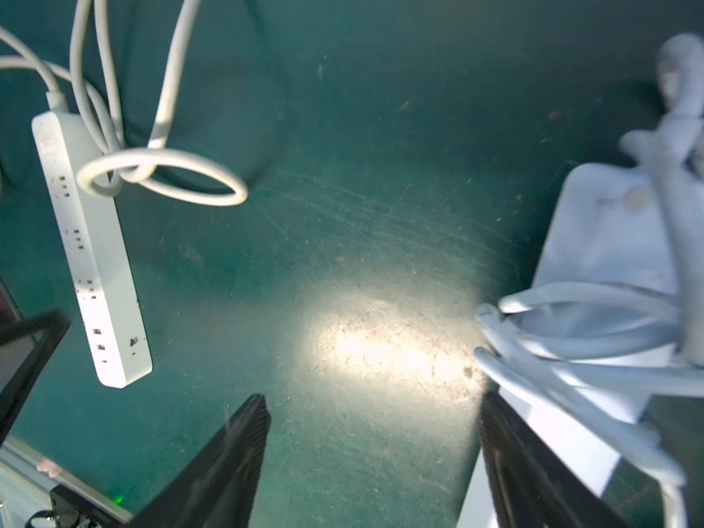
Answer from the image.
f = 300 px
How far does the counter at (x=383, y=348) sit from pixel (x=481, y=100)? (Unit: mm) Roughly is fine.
About 147 mm
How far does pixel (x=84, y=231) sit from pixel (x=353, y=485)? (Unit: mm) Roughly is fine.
About 292 mm
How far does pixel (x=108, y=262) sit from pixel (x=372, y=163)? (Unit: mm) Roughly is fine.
About 250 mm
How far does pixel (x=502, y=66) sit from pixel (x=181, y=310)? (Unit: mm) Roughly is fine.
About 288 mm
